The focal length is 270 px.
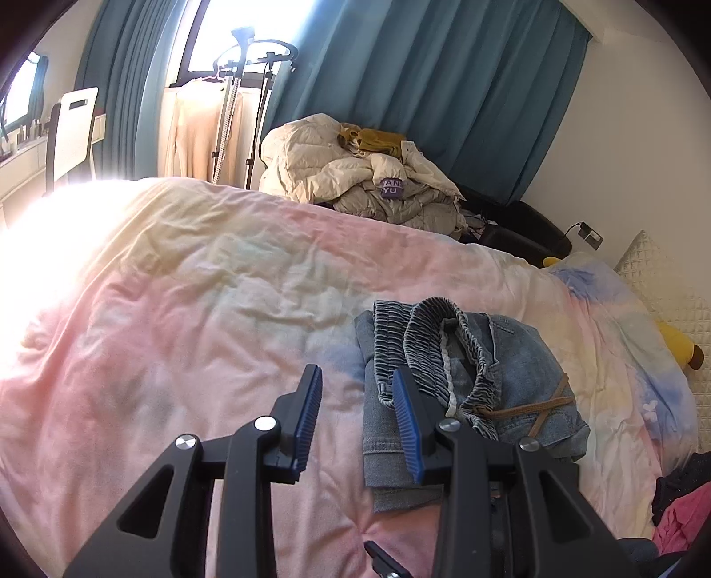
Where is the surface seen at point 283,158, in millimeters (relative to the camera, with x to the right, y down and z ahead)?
(-260, -523, 867)

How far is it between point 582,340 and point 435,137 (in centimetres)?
129.0

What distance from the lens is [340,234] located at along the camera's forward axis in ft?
1.540

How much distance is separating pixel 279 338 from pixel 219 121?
44.12 inches

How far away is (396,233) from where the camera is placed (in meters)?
0.538

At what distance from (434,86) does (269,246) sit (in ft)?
4.570

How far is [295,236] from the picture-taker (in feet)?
1.392

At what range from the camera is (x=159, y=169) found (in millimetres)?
1103

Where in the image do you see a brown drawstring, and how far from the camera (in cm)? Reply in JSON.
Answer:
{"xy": [522, 411], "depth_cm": 24.7}

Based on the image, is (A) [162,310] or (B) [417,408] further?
(A) [162,310]

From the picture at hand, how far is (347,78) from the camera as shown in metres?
1.012

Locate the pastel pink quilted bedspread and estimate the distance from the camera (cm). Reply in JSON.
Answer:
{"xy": [186, 320], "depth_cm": 25.3}

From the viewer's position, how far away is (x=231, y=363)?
0.811 ft

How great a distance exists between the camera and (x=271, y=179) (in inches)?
35.09

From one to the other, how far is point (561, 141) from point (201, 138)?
84.70 inches

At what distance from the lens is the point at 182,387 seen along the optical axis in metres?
0.205

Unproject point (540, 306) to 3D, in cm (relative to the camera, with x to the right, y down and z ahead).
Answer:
(46.4, 0.8, 56.9)

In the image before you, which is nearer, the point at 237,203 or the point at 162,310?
the point at 162,310

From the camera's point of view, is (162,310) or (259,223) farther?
(259,223)

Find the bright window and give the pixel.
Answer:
(274,16)
